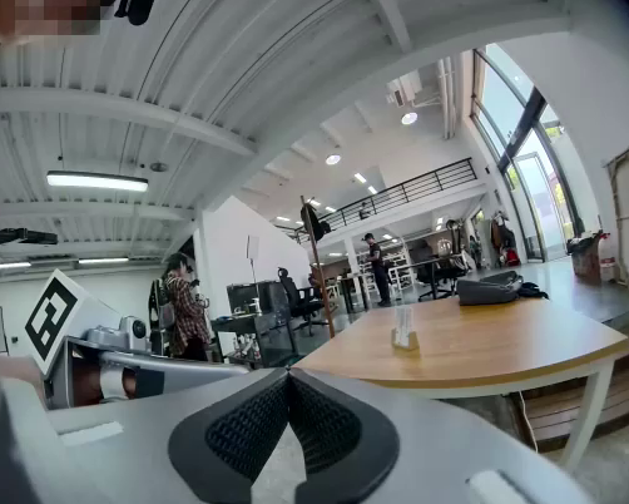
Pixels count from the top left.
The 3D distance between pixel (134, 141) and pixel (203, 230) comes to 1.70 m.
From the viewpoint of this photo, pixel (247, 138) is 2.06 m away.
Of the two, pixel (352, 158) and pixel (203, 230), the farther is pixel (352, 158).
